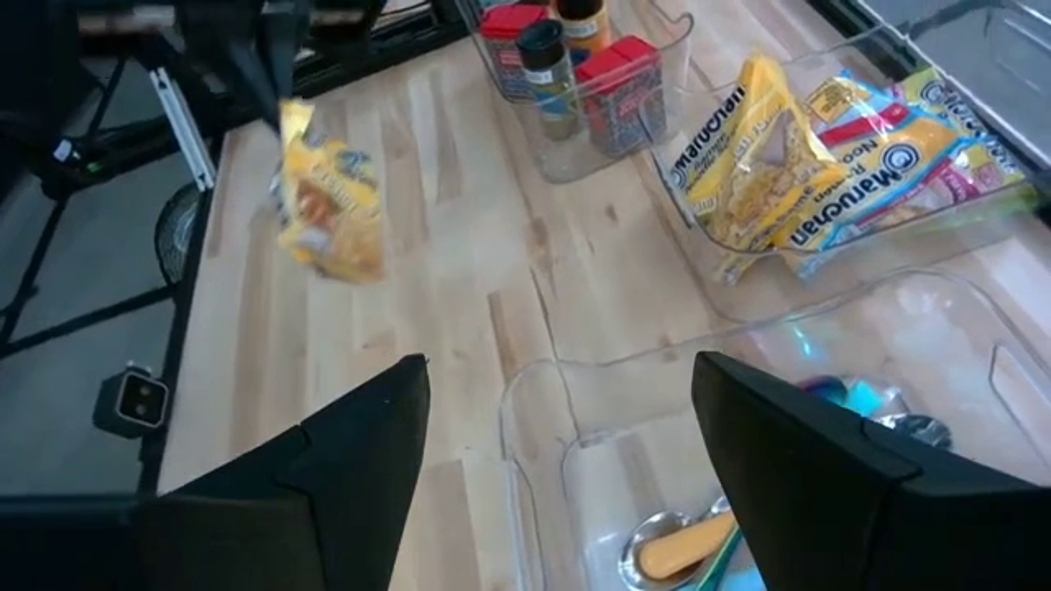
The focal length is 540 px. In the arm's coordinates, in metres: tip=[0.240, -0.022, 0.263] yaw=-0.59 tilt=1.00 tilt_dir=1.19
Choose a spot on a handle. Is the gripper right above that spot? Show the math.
Handle: pixel (677, 550)
Spot straight below the gripper: (678, 562)
Offset right in the image ≈ 0.001 m
Offset up in the image ≈ 0.006 m
Image right, in the arm's axes = (cos(yaw), sin(yaw)) = (cos(-0.59), sin(-0.59)) = (0.831, -0.556)
Image up, in the arm's axes = (-sin(yaw), cos(yaw)) = (0.556, 0.831)
Move = offset right × image right + offset up × image up = 0.001 × (0.831, -0.556) + 0.006 × (0.556, 0.831) = (0.004, 0.004) m
Goal = tip + move = (0.240, -0.022) + (0.004, 0.004) = (0.244, -0.018) m
Distance to move = √(0.004² + 0.004²) = 0.006 m
Lined up (within 0.02 m)? 0.006 < 0.02, so yes
